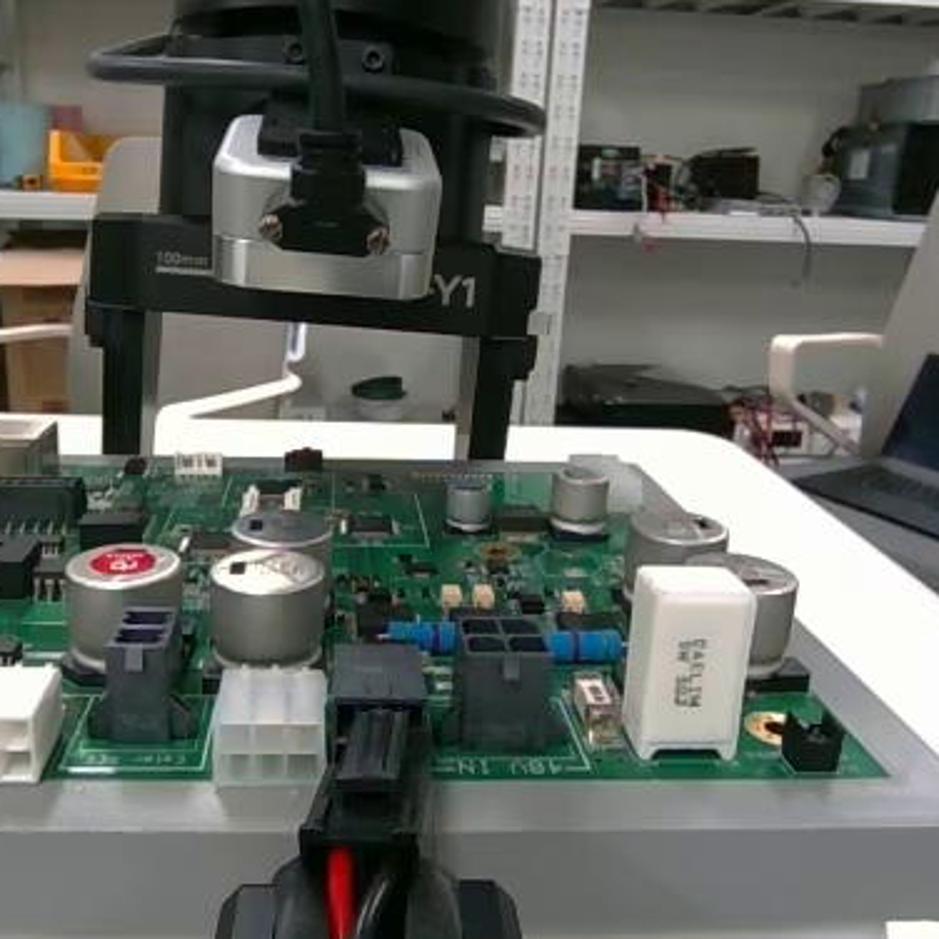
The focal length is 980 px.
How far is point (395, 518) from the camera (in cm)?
22.9
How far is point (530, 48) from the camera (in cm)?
227.8
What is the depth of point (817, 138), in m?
2.75
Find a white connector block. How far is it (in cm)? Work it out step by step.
Position in the image: (253, 727)
Opposite edges: (211, 726), (323, 726)
Size in pixels = 323 - 211 = 112 px
Real size ≈ 1.5 cm
Distance = focal length × real size / size in pixels = 980 × 1.5 / 112 = 13.1 cm
